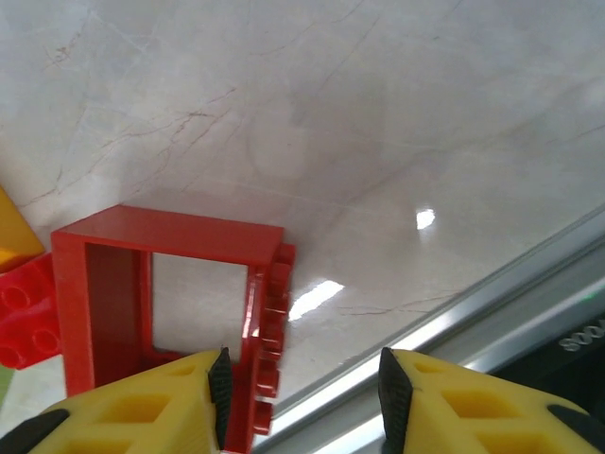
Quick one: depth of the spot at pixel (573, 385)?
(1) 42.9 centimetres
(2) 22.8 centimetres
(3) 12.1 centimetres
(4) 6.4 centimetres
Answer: 3
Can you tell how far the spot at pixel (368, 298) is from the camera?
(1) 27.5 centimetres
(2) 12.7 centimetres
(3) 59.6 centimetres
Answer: 2
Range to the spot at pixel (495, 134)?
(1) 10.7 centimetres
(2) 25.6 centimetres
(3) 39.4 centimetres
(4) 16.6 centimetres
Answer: 1
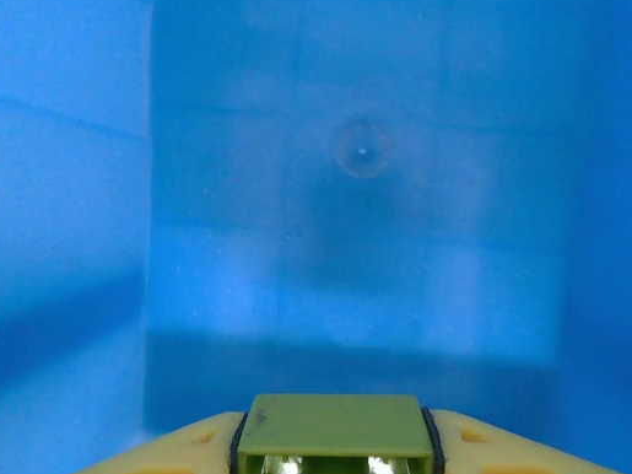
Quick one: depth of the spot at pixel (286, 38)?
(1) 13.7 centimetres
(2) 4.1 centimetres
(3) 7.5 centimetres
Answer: 1
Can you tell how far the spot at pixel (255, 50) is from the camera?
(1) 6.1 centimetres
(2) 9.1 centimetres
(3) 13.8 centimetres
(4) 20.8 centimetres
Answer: 3
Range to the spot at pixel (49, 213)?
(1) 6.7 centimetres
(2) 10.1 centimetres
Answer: 2
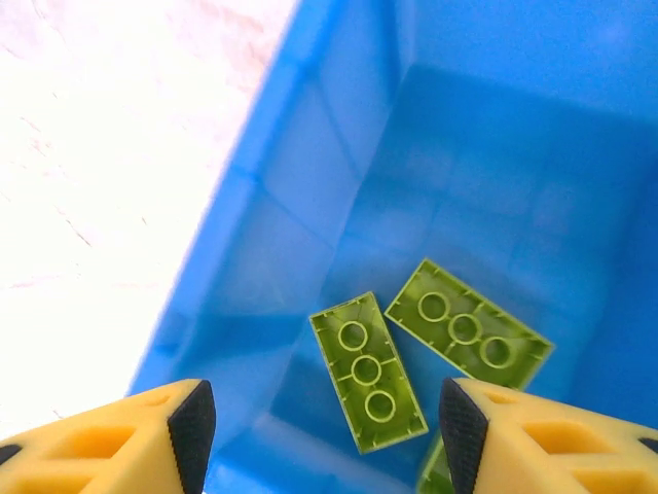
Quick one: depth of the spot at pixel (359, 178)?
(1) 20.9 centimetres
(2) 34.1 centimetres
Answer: 1
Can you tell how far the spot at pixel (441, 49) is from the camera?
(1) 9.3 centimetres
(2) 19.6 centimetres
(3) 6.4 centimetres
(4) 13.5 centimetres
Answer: 2
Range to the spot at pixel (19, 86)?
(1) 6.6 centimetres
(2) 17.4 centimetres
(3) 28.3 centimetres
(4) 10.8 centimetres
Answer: 3
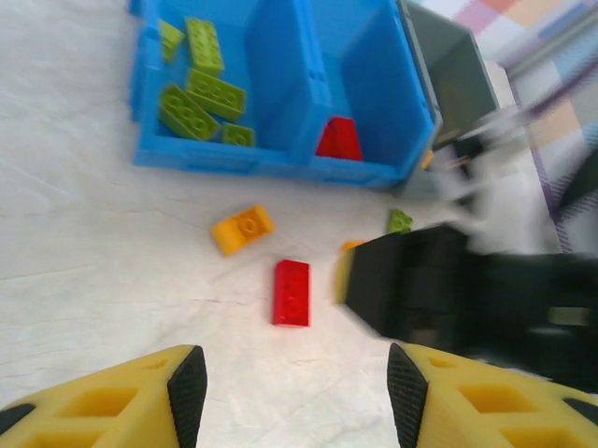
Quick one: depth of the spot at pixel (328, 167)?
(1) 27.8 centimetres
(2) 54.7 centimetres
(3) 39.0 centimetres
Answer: 3
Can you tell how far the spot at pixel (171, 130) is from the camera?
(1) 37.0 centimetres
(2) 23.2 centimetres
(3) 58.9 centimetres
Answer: 1
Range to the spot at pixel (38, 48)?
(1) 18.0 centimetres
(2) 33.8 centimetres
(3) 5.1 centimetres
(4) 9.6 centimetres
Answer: 2
